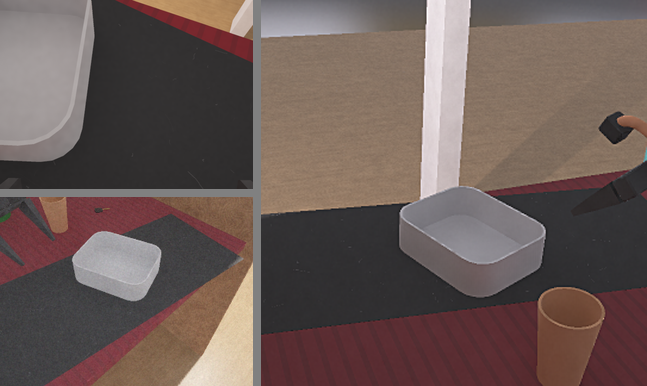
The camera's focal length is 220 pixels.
greater camera distance (the spot at (175, 188), the bin at (43, 76))	bin at (43, 76)
greater camera distance (the spot at (13, 143), the spot at (220, 38))	spot at (220, 38)
lens-to-spot at (95, 71) distance (inches)	9.6
dist the bin at (43, 76) to the spot at (16, 13) (inches)	4.1
the spot at (140, 65) distance to camera (inches)	9.9
camera-to-spot at (77, 52) distance (inches)	9.9
the spot at (16, 13) depth (from camera) (inches)	10.7
the spot at (140, 65) / the spot at (175, 188) distance (inches)	5.2
